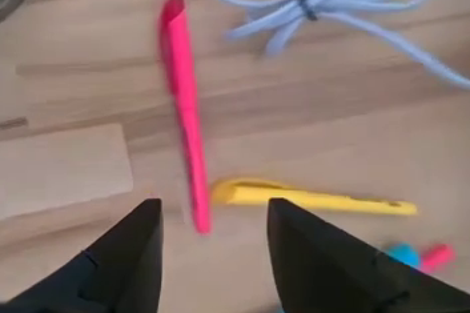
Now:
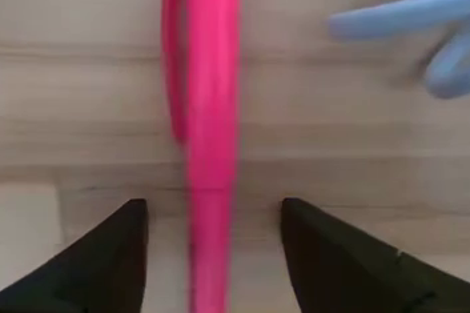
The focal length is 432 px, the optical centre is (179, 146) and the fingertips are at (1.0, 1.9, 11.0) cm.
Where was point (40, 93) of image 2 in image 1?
[111, 83]
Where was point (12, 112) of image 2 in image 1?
[99, 93]
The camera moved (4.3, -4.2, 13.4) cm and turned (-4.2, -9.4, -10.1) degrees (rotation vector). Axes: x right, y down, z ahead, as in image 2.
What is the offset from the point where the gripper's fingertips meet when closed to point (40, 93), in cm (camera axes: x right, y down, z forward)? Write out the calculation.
Same point in image 1: (111, 83)
Lens distortion: small
Corrected for the turn = (111, 83) rotated by (4.2, 9.4, 10.1) degrees = (197, 46)
Disparity in x = 197 − 40 = 157 px
Pixels from centre = 197 − 179 = 18 px
Depth = (focal length × move right − pixels from centre × move ahead) / disparity = (432 × 4.3 − 18 × 13.4) / 157 = (1857.6 − 241.2) / 157 = 1616.4 / 157 = 10.3 cm
Right of the camera = (x − centre x) × depth / focal length = (40 − 179) × 10.3 / 432 = -3.3 cm
Down from the camera = (y − centre y) × depth / focal length = (93 − 146) × 10.3 / 432 = -1.3 cm
Offset = (right, down, depth) − fingertips = (-3.3, -1.3, 10.3) − (1.0, 1.9, 11.0) = (-4.3, -3.2, -0.7) cm
Would closing now pinch that exact spot? no
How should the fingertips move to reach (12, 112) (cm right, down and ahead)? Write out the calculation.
Same point in image 1: (99, 93)
Lens distortion: small
Corrected for the turn = (99, 93) rotated by (4.2, 9.4, 10.1) degrees = (183, 55)
Disparity in x = 183 − 12 = 171 px
Pixels from centre = 183 − 179 = 4 px
Depth = (focal length × move right − pixels from centre × move ahead) / disparity = (432 × 4.3 − 4 × 13.4) / 171 = (1857.6 − 53.6) / 171 = 1804 / 171 = 10.5 cm
Right of the camera = (x − centre x) × depth / focal length = (12 − 179) × 10.5 / 432 = -4.1 cm
Down from the camera = (y − centre y) × depth / focal length = (112 − 146) × 10.5 / 432 = -0.8 cm
Offset = (right, down, depth) − fingertips = (-4.1, -0.8, 10.5) − (1.0, 1.9, 11.0) = (-5.1, -2.7, -0.5) cm
Would closing now pinch that exact spot? no
